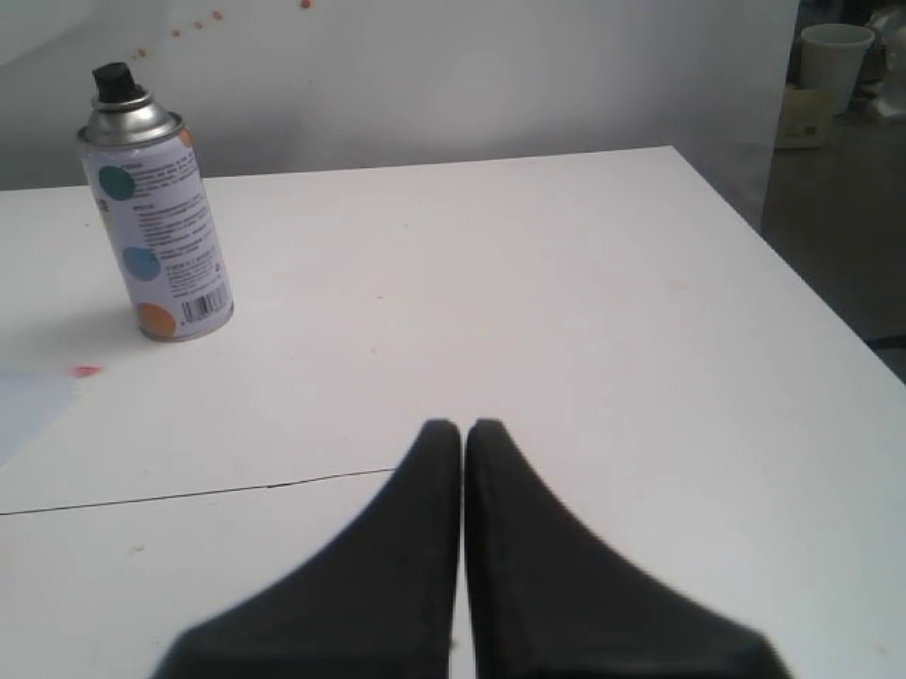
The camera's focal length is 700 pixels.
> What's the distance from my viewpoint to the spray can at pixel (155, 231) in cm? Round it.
41
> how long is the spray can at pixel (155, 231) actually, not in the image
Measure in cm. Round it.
17
